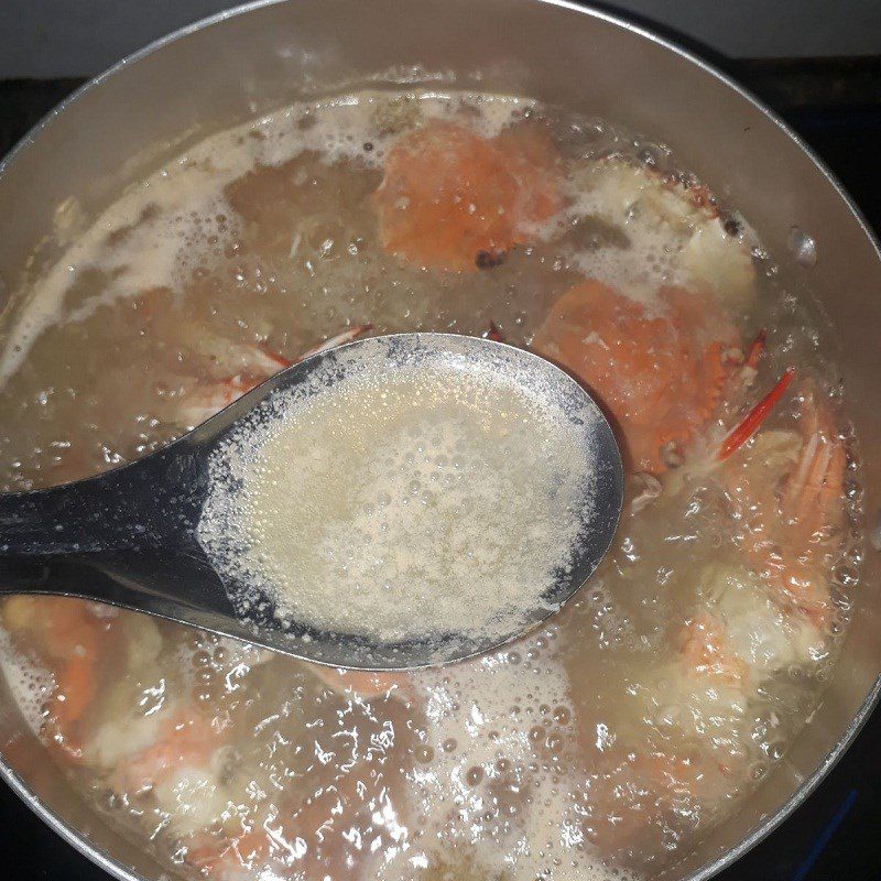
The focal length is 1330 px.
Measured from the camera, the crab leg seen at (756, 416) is 38.0 centimeters away.
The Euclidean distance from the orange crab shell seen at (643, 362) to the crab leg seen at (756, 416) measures 3.6 centimeters.
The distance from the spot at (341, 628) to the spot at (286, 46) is 16.4 centimeters.
